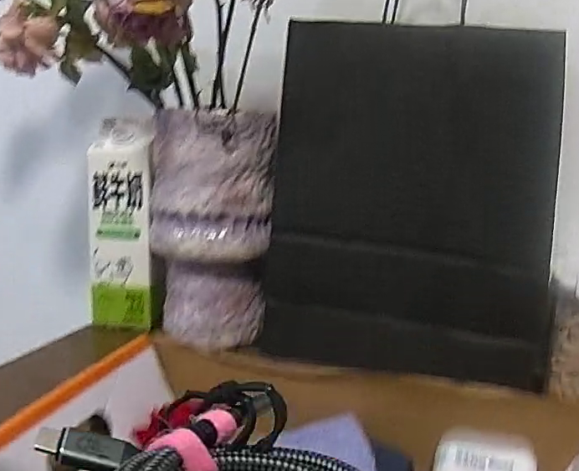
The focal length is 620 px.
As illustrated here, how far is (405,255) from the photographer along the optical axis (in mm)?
533

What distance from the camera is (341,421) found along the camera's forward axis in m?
0.396

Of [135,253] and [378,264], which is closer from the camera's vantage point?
[378,264]

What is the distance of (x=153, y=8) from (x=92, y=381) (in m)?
0.304

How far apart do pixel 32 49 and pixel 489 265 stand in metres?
0.449

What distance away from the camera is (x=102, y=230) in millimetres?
662

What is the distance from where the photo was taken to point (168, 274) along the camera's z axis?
642 millimetres

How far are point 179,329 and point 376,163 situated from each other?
0.265 m

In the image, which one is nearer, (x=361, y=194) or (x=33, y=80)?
(x=361, y=194)

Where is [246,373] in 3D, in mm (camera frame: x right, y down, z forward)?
(-30, 95, 425)

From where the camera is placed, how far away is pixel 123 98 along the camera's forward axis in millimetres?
754

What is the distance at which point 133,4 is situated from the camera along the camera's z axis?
1.593 ft

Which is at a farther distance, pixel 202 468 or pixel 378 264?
pixel 378 264

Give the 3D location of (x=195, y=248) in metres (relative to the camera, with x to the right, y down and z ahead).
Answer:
(-0.090, 0.012, 0.593)

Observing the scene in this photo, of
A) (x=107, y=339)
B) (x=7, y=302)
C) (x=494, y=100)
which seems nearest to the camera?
(x=494, y=100)

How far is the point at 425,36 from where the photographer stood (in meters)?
0.507

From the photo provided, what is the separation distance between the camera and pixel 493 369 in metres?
0.510

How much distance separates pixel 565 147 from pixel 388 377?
32.5cm

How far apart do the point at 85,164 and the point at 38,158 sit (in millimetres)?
88

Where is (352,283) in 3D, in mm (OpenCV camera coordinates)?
(56, 42, 554)

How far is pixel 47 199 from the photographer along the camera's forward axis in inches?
32.38

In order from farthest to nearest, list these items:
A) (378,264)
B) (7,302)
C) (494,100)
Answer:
(7,302)
(378,264)
(494,100)

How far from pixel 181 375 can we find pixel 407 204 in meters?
0.238
